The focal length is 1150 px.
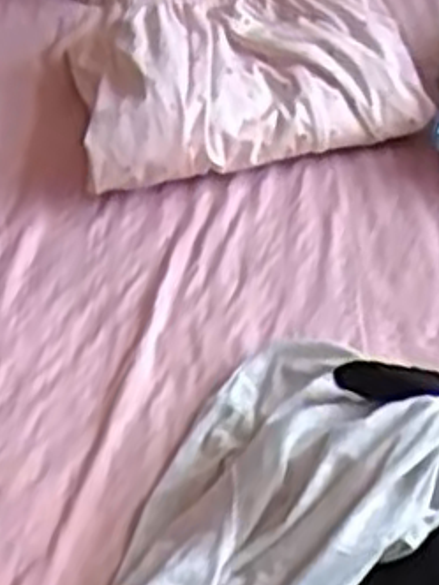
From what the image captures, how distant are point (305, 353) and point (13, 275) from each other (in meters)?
0.23

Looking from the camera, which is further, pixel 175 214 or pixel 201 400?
pixel 175 214

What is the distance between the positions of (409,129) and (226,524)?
0.40 metres

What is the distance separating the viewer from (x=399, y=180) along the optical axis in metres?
0.89

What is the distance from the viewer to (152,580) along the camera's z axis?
0.61m

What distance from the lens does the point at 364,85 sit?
0.90 meters

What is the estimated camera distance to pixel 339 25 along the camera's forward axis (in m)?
0.93

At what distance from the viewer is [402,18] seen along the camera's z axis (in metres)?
1.04

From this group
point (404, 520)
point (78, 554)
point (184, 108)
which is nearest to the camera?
point (404, 520)

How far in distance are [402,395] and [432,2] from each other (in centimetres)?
55.4

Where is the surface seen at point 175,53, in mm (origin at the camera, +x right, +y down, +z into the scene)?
(-37, -199, 946)

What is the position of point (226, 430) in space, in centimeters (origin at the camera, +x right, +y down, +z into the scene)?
(0.5, 8.5, 71.9)

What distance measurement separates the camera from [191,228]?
0.88m

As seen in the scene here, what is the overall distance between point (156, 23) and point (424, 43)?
0.766ft

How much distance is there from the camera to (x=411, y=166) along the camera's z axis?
894 mm

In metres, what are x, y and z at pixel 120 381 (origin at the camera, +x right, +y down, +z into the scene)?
(-0.065, 0.059, 0.779)

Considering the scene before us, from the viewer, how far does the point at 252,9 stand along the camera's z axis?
984 mm

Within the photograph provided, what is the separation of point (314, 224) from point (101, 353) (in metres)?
0.20

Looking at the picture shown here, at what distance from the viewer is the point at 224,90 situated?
0.90 meters

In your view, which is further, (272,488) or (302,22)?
(302,22)

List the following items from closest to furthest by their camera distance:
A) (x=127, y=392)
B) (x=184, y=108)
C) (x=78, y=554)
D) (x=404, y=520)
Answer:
(x=404, y=520) < (x=78, y=554) < (x=127, y=392) < (x=184, y=108)

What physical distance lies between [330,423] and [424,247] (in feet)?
0.76

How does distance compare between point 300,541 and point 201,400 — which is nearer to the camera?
point 300,541
